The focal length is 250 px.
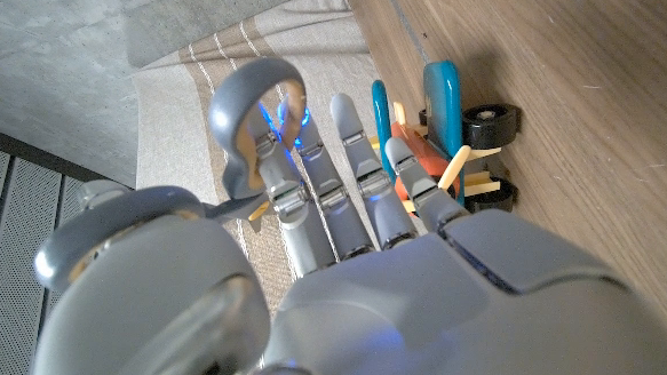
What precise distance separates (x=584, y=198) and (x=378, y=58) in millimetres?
625

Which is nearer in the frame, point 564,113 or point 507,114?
point 564,113

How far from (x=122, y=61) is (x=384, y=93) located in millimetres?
1162

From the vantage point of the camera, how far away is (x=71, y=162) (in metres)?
1.316

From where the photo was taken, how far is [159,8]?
85.1 cm

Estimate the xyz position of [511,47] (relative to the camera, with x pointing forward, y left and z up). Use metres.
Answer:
(0.275, -0.188, 0.136)

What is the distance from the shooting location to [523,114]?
28.4 centimetres

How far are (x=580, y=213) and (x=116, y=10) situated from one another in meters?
1.247

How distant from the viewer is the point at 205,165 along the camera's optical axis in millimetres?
773

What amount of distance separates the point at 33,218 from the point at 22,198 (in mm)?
92

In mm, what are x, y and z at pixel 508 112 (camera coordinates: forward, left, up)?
(282, -189, 74)

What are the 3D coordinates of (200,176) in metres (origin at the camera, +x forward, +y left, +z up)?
(0.760, 0.403, 0.030)

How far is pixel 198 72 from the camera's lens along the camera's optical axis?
90.7cm

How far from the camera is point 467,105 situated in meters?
0.380

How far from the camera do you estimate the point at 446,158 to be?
0.310 meters

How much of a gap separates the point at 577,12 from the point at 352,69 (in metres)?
0.655

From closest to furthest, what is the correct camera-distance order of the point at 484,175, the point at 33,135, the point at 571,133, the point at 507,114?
the point at 571,133
the point at 507,114
the point at 484,175
the point at 33,135

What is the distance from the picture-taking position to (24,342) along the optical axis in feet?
3.143

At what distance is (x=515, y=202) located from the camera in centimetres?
33.9

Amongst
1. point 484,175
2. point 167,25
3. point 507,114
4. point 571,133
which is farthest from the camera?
point 167,25

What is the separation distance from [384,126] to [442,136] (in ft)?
0.265

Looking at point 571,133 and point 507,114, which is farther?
point 507,114

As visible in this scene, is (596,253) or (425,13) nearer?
(596,253)
